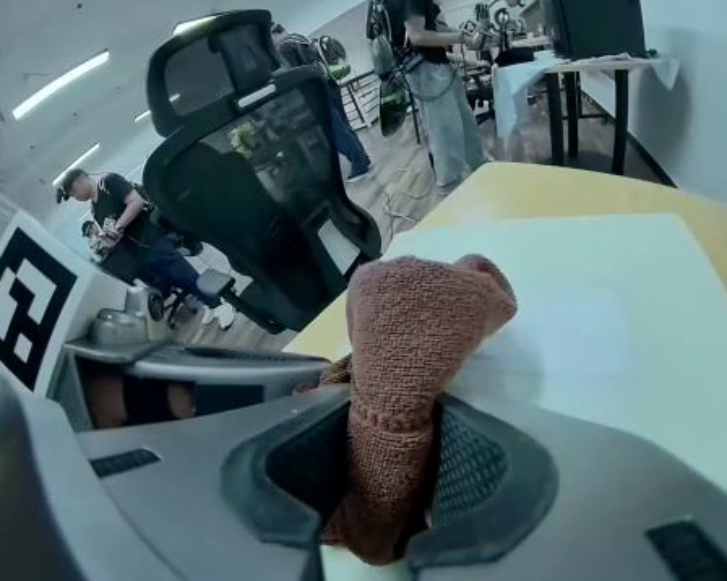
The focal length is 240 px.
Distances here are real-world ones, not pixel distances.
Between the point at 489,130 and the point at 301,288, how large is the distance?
2463 millimetres

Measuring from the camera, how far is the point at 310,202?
0.673m

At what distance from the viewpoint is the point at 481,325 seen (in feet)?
0.270

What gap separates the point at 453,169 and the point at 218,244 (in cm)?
141.1

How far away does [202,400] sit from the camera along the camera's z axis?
0.094 metres

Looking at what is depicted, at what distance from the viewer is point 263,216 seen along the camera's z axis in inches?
22.86

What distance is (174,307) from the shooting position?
7.863ft

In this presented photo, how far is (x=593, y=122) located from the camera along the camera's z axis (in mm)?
1324

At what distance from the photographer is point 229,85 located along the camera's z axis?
34.4 centimetres

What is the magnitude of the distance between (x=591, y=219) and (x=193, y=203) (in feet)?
1.959

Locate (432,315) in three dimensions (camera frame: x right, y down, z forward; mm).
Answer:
(22, 9, 78)

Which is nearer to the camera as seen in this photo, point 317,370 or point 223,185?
point 317,370

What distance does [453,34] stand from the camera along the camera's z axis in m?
0.728

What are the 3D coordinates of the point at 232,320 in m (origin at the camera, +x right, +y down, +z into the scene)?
(-0.993, 0.241, 1.786)

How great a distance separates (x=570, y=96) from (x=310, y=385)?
2.020 meters

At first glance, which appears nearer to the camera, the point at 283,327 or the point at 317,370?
the point at 317,370

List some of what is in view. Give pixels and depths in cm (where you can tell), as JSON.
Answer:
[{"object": "cloth", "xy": [414, 323], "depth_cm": 7.8}, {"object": "board", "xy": [627, 323]}]
